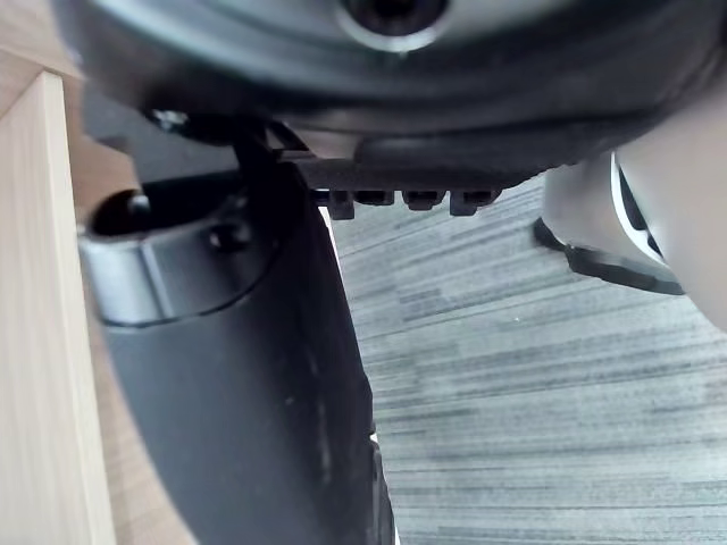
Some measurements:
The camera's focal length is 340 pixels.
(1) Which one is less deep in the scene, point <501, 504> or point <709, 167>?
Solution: point <709, 167>
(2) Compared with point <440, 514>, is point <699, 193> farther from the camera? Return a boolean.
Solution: false
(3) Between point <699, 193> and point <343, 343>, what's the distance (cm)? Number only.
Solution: 10.2
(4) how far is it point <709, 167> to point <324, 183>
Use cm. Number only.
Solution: 9.3
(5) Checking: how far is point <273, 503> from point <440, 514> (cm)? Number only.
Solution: 74.6
